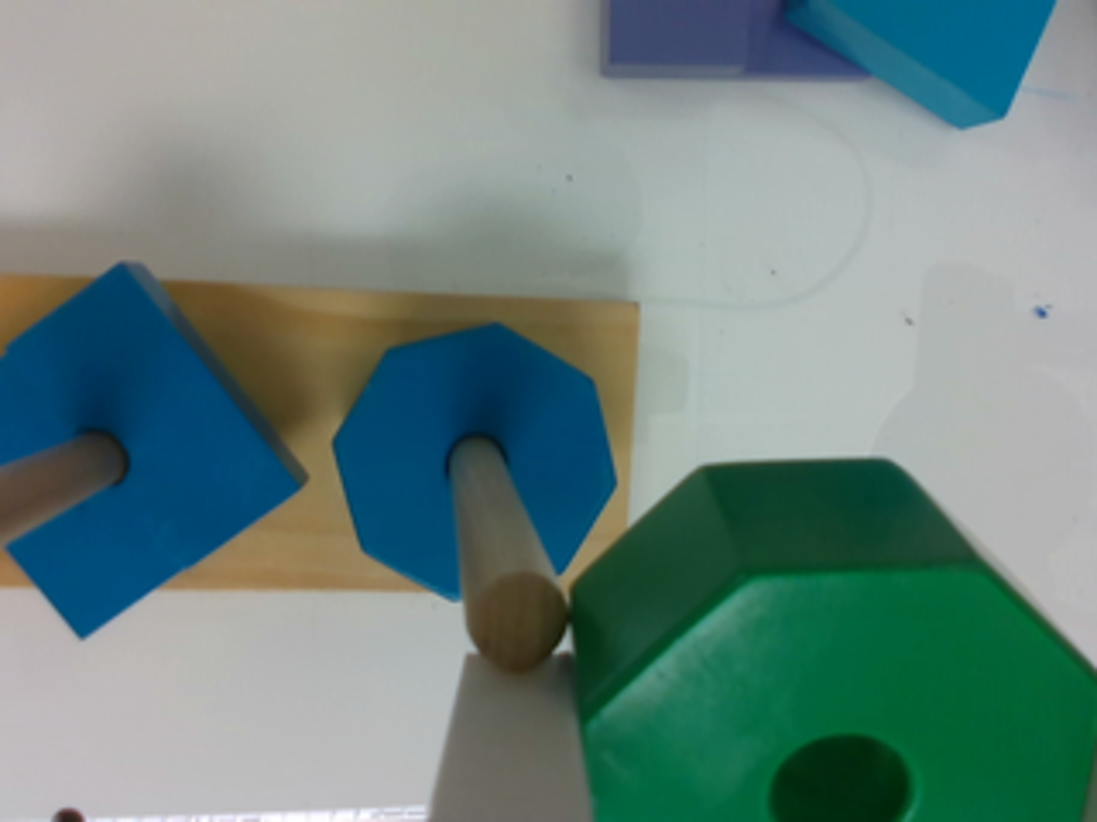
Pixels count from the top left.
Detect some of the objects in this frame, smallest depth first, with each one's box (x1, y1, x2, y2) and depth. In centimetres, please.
1. blue block: [0, 264, 305, 637], 25.3 cm
2. blue block: [336, 325, 617, 599], 27.1 cm
3. purple block: [603, 0, 867, 79], 29.2 cm
4. blue block: [603, 0, 747, 79], 29.2 cm
5. blue block: [785, 0, 1056, 127], 29.4 cm
6. wooden peg board: [0, 274, 638, 589], 29.4 cm

